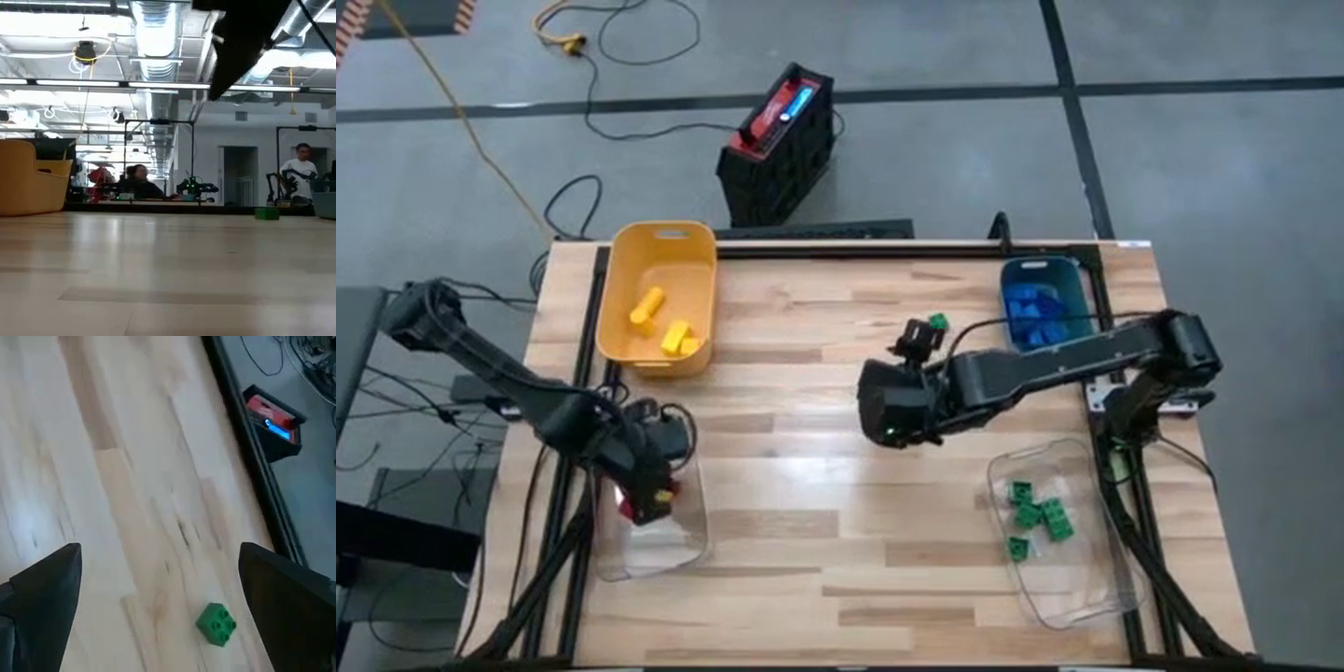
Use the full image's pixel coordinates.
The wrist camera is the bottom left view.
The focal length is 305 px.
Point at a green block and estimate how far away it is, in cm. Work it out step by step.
Position in the image: (217, 622)
Edge pixels: (204, 637), (229, 612)
Size in pixels = √((229 − 204)² + (637 − 612)²) = 35 px
True size ≈ 3.7 cm
Depth = focal length × true size / size in pixels = 305 × 3.7 / 35 = 32.2 cm
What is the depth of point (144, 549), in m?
0.319
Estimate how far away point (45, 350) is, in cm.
31.2
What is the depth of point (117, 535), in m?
0.308
